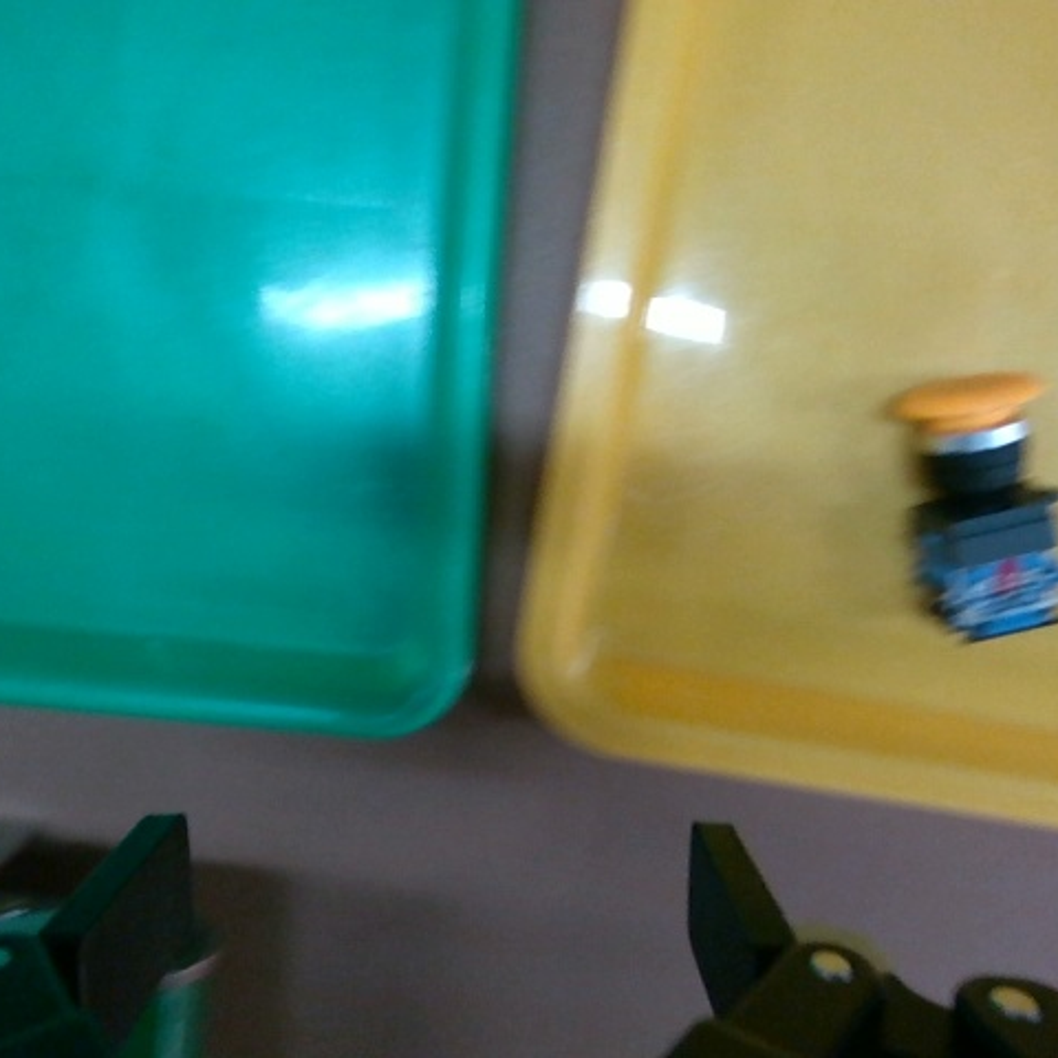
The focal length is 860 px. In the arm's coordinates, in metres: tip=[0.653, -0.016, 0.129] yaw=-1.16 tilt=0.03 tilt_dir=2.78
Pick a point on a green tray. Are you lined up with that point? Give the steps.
Green tray: pixel (148, 263)
Going straight down, the gripper lands at: (474, 669)
Offset right in the picture ~ -0.104 m
Offset up in the picture ~ 0.132 m
Picture right, in the arm's axes = (cos(yaw), sin(yaw)) = (cos(-1.16), sin(-1.16)) = (0.399, -0.917)
Picture up, in the arm's axes = (-sin(yaw), cos(yaw)) = (0.917, 0.399)
Move = offset right * picture right + offset up * picture up = -0.104 * (0.399, -0.917) + 0.132 * (0.917, 0.399) = (0.080, 0.148) m
Goal = tip + move = (0.653, -0.016) + (0.080, 0.148) = (0.733, 0.132) m
Distance to move = sqrt(0.080**2 + 0.148**2) = 0.168 m
Lined up (within 0.02 m)? 0.168 >= 0.02, so no
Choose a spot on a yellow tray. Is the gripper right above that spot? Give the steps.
Yellow tray: pixel (862, 199)
Going straight down, the gripper lands at: (474, 669)
Offset right in the picture ~ 0.124 m
Offset up in the picture ~ 0.147 m
Picture right, in the arm's axes = (cos(yaw), sin(yaw)) = (cos(-1.16), sin(-1.16)) = (0.399, -0.917)
Picture up, in the arm's axes = (-sin(yaw), cos(yaw)) = (0.917, 0.399)
Move = offset right * picture right + offset up * picture up = 0.124 * (0.399, -0.917) + 0.147 * (0.917, 0.399) = (0.184, -0.055) m
Goal = tip + move = (0.653, -0.016) + (0.184, -0.055) = (0.837, -0.071) m
Distance to move = sqrt(0.184**2 + (-0.055)**2) = 0.192 m
Lined up (within 0.02 m)? 0.192 >= 0.02, so no
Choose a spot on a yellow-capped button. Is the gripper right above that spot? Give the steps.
Yellow-capped button: pixel (975, 402)
Going straight down, the gripper lands at: (474, 669)
Offset right in the picture ~ 0.151 m
Offset up in the picture ~ 0.084 m
Picture right, in the arm's axes = (cos(yaw), sin(yaw)) = (cos(-1.16), sin(-1.16)) = (0.399, -0.917)
Picture up, in the arm's axes = (-sin(yaw), cos(yaw)) = (0.917, 0.399)
Move = offset right * picture right + offset up * picture up = 0.151 * (0.399, -0.917) + 0.084 * (0.917, 0.399) = (0.137, -0.105) m
Goal = tip + move = (0.653, -0.016) + (0.137, -0.105) = (0.790, -0.121) m
Distance to move = sqrt(0.137**2 + (-0.105)**2) = 0.173 m
Lined up (within 0.02 m)? 0.173 >= 0.02, so no
